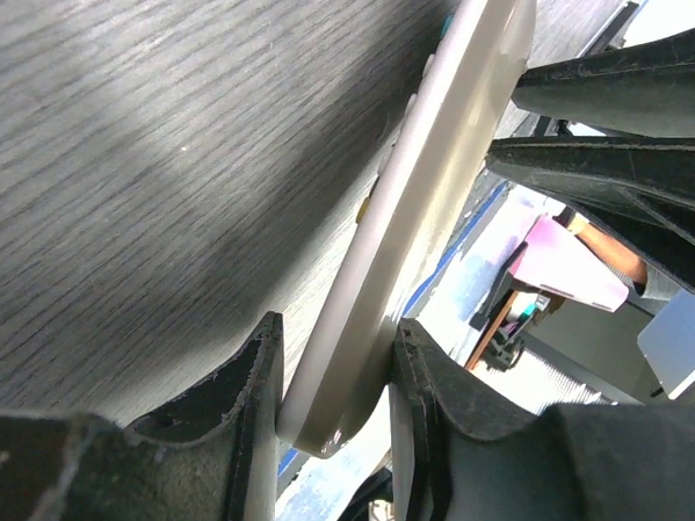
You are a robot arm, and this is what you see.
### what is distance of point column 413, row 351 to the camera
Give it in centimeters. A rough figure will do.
Point column 413, row 351 sits about 11cm away.

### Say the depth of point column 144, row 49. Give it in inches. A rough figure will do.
3in or so.

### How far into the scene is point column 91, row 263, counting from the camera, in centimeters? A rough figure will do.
The camera is 8cm from point column 91, row 263.

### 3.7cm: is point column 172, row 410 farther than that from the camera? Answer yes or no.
Yes.

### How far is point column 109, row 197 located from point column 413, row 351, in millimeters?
The distance is about 67mm.

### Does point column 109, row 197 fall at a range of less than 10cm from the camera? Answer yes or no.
Yes.

